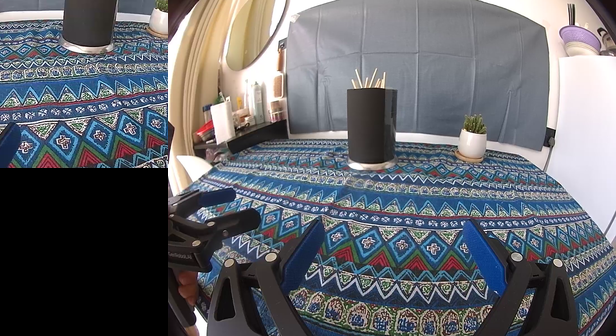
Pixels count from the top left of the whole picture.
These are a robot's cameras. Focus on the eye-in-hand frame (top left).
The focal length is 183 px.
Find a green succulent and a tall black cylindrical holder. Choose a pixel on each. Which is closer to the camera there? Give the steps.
Green succulent: at (163, 19), depth ~ 47.6 cm
Tall black cylindrical holder: at (91, 6), depth ~ 30.2 cm
Comparison: 30.2 < 47.6
Closer to the camera: tall black cylindrical holder
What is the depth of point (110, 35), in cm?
35.1
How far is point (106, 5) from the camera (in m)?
0.308
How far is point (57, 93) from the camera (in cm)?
22.6
